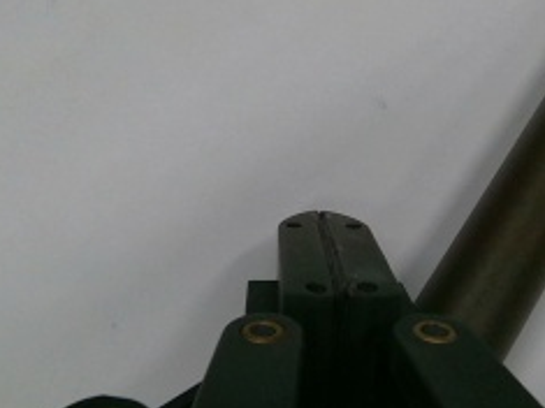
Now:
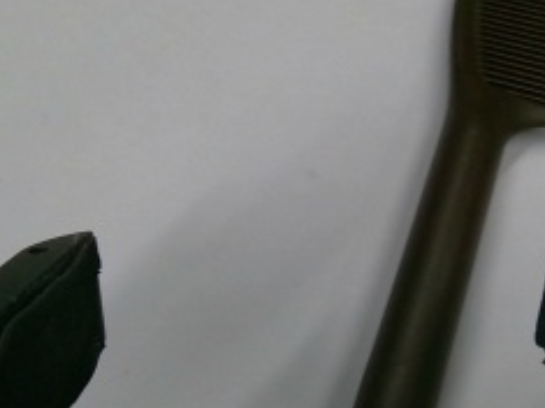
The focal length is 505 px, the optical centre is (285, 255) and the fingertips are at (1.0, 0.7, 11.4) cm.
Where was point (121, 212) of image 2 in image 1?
[140, 133]
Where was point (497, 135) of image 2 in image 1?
out of view
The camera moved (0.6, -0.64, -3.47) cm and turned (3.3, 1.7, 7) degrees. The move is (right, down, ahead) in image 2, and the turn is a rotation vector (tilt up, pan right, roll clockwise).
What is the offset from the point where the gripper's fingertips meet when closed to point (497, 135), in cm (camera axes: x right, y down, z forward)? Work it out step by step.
Match in image 1: out of view, so can't triangulate
Depth by eye ≈ 14.2 cm
Right of the camera = (x - centre x) × depth / focal length = (497 - 285) × 14.2 / 505 = 6.0 cm
Down from the camera = (y - centre y) × depth / focal length = (135 - 255) × 14.2 / 505 = -3.4 cm
From the fingertips = (right, down, depth) - fingertips = (6.0, -3.4, 14.2) - (1.0, 0.7, 11.4) = (5.0, -4.1, 2.8) cm
Is that point where the fingertips would close? no
